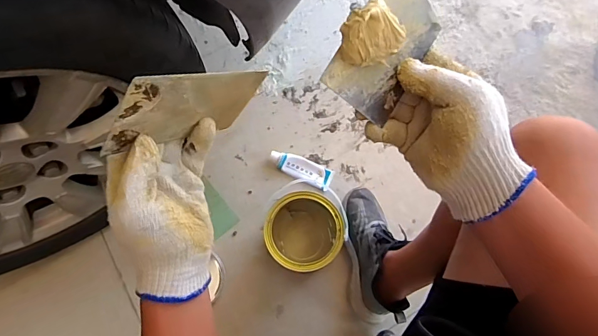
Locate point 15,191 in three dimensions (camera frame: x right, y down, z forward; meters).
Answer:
(-0.463, 0.039, 0.635)

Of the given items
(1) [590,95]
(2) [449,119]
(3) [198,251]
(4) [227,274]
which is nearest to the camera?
(2) [449,119]

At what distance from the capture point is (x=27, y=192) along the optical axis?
25.72 inches

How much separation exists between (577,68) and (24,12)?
1.224 meters

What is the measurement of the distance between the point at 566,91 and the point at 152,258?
112.8cm

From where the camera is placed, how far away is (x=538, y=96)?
3.306 ft

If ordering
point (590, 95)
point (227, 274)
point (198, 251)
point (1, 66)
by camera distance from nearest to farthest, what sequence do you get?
point (198, 251) < point (1, 66) < point (227, 274) < point (590, 95)

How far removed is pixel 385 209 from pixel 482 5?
2.166 ft

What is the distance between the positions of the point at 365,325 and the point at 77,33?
735 mm

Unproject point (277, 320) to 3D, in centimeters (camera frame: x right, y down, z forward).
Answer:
(-4.7, 32.9, 83.6)

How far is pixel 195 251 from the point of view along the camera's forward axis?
0.350 metres

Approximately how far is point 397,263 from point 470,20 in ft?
2.451

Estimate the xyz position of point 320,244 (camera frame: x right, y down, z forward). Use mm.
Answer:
(51, 178, 891)

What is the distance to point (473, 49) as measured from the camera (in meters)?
1.031

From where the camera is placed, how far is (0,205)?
634 mm

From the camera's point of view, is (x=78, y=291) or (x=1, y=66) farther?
(x=78, y=291)

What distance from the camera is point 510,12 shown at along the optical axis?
3.587ft

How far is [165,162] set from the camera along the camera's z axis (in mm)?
375

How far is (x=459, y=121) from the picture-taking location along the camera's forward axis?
306 millimetres

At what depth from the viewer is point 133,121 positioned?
0.303 metres

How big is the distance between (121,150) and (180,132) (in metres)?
0.060

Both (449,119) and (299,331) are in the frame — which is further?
(299,331)

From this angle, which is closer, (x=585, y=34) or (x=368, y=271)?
(x=368, y=271)
